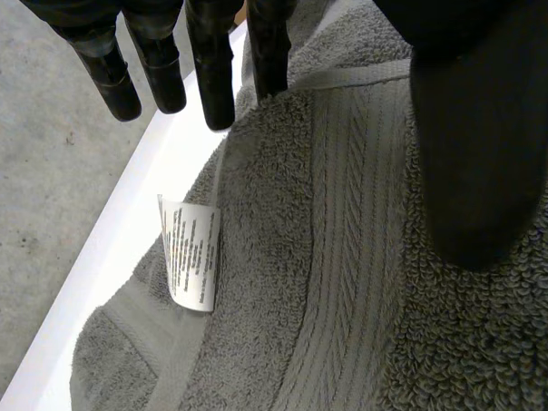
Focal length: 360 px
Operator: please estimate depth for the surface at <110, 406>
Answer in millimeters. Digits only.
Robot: 211
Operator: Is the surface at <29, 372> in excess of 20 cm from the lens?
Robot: Yes
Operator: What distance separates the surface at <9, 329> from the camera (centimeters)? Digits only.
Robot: 47.7
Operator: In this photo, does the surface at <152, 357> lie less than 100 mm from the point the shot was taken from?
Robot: No
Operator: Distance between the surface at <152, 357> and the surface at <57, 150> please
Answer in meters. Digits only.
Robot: 0.553
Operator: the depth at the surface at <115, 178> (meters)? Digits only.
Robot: 0.685
